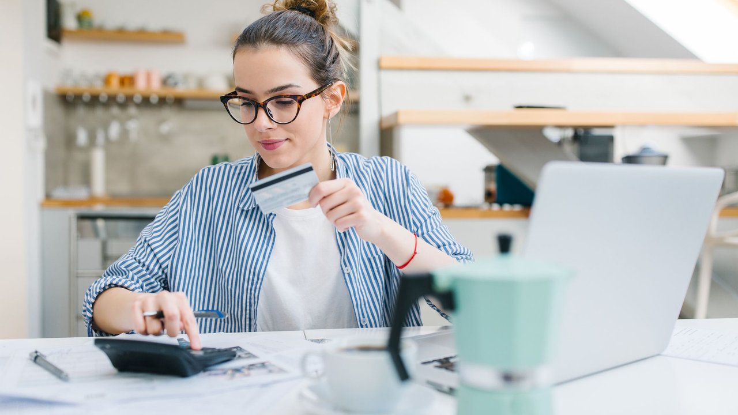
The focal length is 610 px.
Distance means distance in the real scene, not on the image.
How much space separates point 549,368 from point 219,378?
0.44 meters

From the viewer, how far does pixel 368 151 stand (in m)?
2.78

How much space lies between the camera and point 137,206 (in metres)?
3.46

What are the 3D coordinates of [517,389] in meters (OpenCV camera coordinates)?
(0.12, 0.15, 0.50)

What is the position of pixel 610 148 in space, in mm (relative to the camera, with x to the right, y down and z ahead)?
(1133, -278, 2871)

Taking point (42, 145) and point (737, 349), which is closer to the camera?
point (737, 349)

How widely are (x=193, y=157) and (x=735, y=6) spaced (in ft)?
12.8

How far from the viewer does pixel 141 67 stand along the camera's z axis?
4.15 meters

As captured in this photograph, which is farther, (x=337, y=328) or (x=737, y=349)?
(x=337, y=328)

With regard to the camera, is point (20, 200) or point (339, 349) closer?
point (339, 349)

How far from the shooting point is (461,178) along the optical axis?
16.3 ft

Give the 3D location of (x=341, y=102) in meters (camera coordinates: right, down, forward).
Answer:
(-0.06, -0.24, 1.40)

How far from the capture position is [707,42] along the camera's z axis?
4.36 metres

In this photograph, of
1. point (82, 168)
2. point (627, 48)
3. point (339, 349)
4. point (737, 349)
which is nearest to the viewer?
point (339, 349)

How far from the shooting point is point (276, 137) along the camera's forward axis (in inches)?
47.1

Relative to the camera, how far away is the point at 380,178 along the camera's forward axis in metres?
1.37

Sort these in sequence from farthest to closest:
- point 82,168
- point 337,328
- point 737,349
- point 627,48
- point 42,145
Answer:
point 627,48
point 82,168
point 42,145
point 337,328
point 737,349

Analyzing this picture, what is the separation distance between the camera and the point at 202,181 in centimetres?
136

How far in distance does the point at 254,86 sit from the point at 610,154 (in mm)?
2174

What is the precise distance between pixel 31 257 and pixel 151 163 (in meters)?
1.10

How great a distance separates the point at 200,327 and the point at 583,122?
6.09ft

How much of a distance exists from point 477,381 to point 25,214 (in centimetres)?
335

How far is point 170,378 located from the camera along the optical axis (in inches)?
30.5
